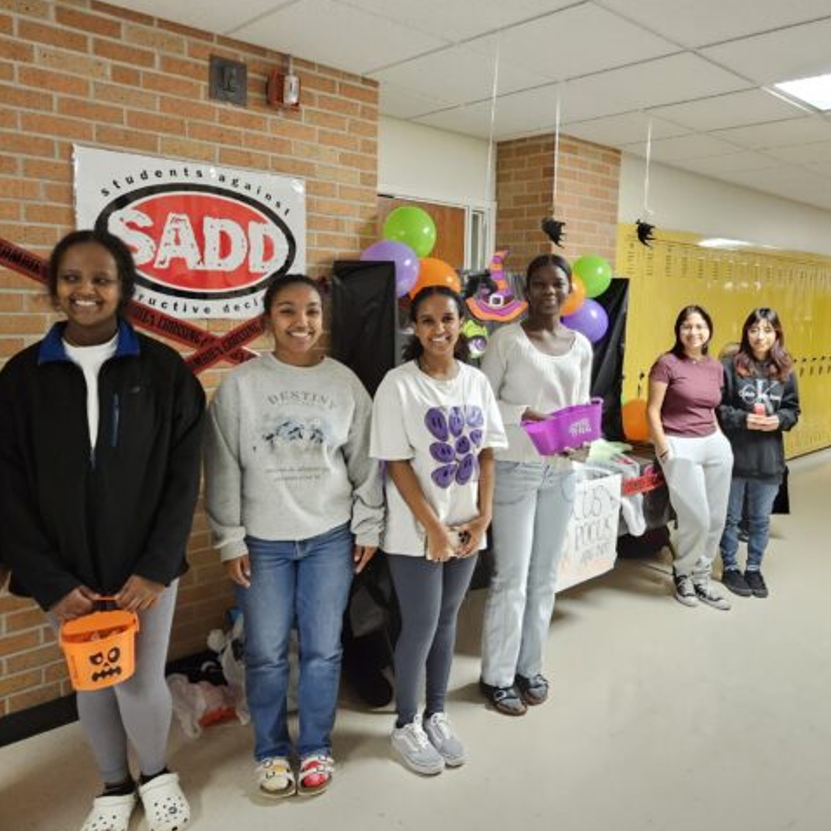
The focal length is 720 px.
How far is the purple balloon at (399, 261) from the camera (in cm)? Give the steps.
Endpoints: (370, 245), (414, 289)
Real size ≈ 25.7 cm
Apparent size = √((414 - 370)² + (289 - 245)²) = 62 px
Distance from the camera = focal length × real size / apparent size = 720 × 25.7 / 62 = 298.5 cm
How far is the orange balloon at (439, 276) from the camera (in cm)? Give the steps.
Endpoints: (410, 289), (462, 289)
Real size ≈ 22.2 cm
Apparent size = 462 - 410 = 52 px
Distance from the camera = focal length × real size / apparent size = 720 × 22.2 / 52 = 307.4 cm
